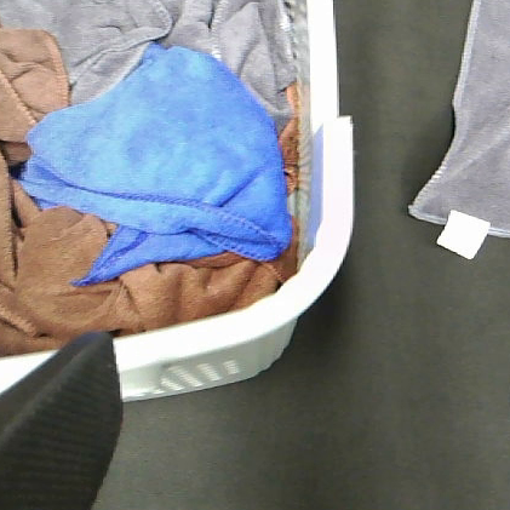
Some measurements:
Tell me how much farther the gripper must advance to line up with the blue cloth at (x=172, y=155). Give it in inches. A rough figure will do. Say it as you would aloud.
nine inches

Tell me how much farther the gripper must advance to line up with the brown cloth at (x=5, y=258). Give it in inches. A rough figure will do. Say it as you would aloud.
seven inches

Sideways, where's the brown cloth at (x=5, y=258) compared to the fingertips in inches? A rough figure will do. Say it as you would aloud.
six inches to the left

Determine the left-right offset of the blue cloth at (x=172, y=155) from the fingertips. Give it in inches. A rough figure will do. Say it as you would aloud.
three inches to the left

